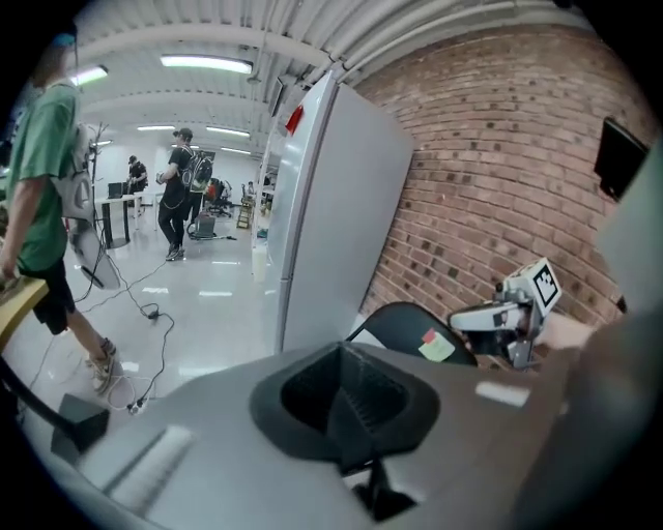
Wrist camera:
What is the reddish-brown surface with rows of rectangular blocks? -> It is a brick wall.
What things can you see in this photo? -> I can see several people, a brick wall, a tall white cabinet or refrigerator, cables on the floor, ceiling lights and some robotic equipment.
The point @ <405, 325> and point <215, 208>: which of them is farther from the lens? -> point <215, 208>
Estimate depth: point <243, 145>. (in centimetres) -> 331
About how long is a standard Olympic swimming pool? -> 50 metres
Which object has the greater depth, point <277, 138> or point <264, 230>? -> point <264, 230>
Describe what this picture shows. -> A wide-angle view of a bright indoor workspace shows people standing and walking on a shiny floor, with robotic equipment near a brick wall.
